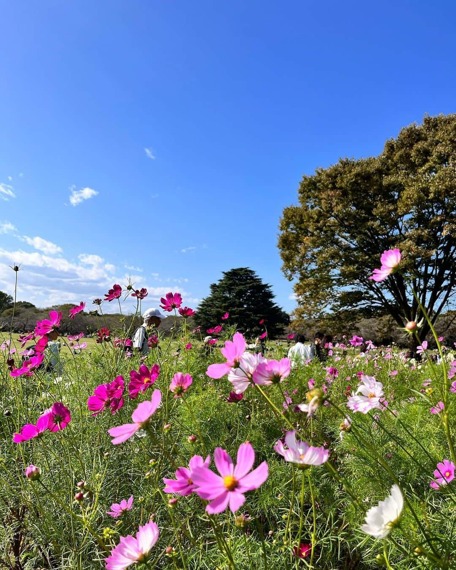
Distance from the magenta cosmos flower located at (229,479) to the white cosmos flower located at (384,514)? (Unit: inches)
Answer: approximately 6.8 inches
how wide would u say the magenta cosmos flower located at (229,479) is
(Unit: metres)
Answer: approximately 0.076 metres
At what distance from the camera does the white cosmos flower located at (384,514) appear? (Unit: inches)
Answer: approximately 17.1 inches
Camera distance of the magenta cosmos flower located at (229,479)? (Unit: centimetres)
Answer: approximately 42.0 centimetres
